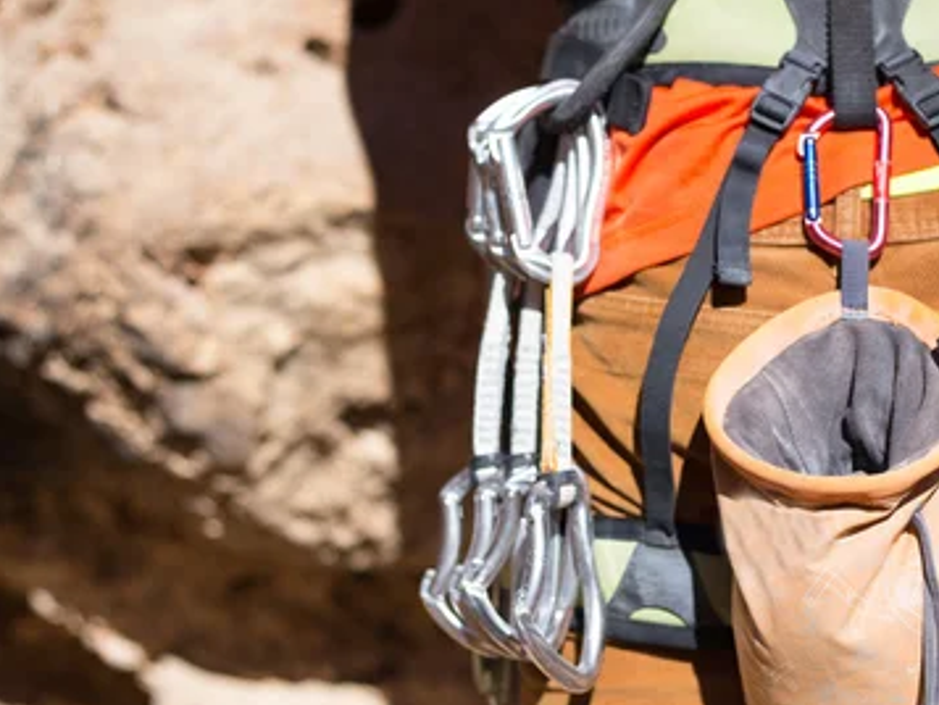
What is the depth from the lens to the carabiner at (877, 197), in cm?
102.3
